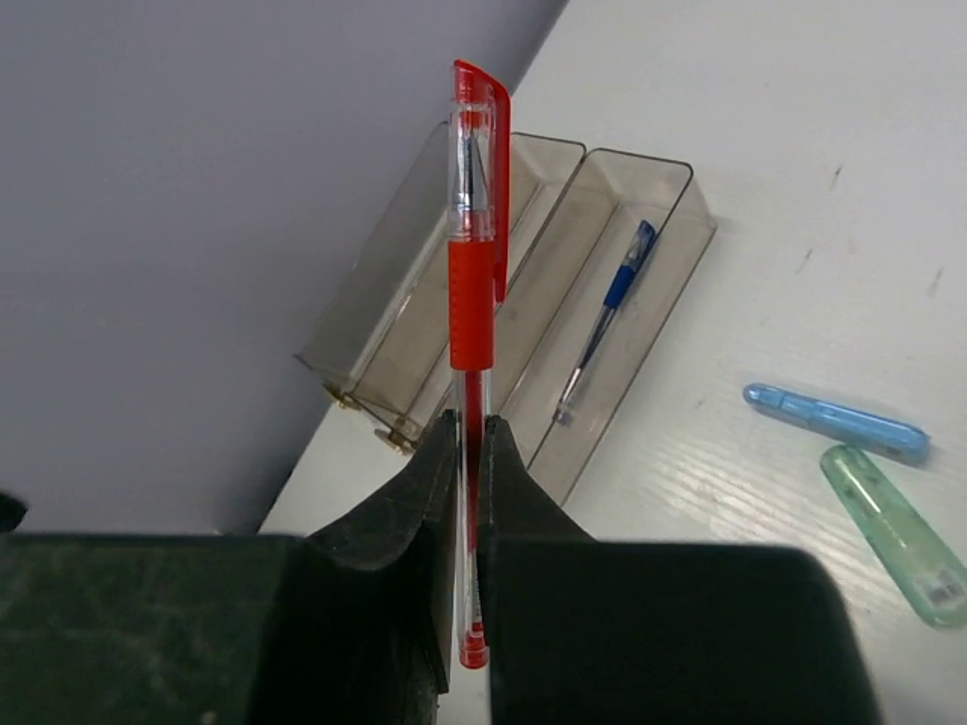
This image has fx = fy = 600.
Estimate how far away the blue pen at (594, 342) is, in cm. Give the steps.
Actual size ~ 14.7 cm
Opposite edges: (556, 422), (652, 225)
Size in pixels = sqrt((652 - 556)**2 + (422 - 225)**2) = 219 px
Depth = focal length * actual size / size in pixels = 600 * 14.7 / 219 = 40.3 cm
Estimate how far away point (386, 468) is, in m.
0.46
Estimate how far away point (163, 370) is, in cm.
45.5
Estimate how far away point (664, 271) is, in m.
0.39
